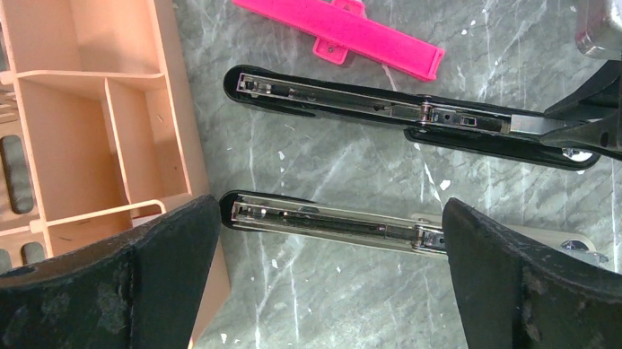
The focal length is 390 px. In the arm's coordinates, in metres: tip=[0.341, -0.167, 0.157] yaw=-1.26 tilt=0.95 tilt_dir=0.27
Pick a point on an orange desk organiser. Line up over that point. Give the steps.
Orange desk organiser: pixel (88, 96)
Going straight down, the gripper lands at: (325, 191)
Offset right in the image ~ -0.161 m
Offset up in the image ~ 0.062 m
Image right, in the arm's axes = (cos(yaw), sin(yaw)) = (cos(-1.26), sin(-1.26)) = (0.306, -0.952)
Image up, in the arm's axes = (-sin(yaw), cos(yaw)) = (0.952, 0.306)
Move = offset right * image right + offset up * image up = -0.161 * (0.306, -0.952) + 0.062 * (0.952, 0.306) = (0.010, 0.172) m
Target = tip + move = (0.341, -0.167) + (0.010, 0.172) = (0.351, 0.005) m
Distance to move = sqrt(0.010**2 + 0.172**2) = 0.172 m
Lined up before moving (within 0.02 m)? 0.172 >= 0.02, so no
